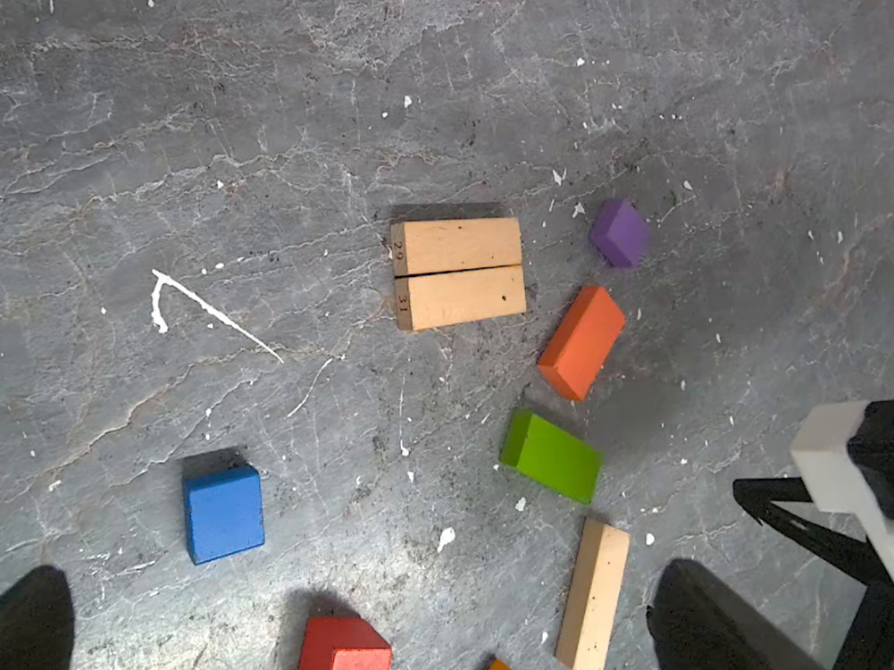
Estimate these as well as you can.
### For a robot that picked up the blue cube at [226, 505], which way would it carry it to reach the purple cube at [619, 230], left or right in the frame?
right

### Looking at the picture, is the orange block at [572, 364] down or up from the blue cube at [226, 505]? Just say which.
up

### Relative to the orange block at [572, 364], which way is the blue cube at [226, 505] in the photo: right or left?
left

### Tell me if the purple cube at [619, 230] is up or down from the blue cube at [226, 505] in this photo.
up

